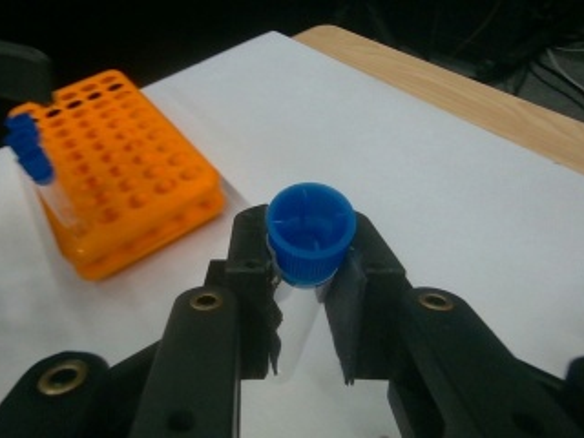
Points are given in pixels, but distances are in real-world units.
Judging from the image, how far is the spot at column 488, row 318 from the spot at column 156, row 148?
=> 27.3 centimeters
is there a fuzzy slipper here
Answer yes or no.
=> No
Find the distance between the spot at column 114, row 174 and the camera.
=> 31.3 centimeters
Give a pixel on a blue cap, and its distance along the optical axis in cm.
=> column 311, row 227, 7.4 centimeters
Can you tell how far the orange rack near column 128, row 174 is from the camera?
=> 30.3 centimeters
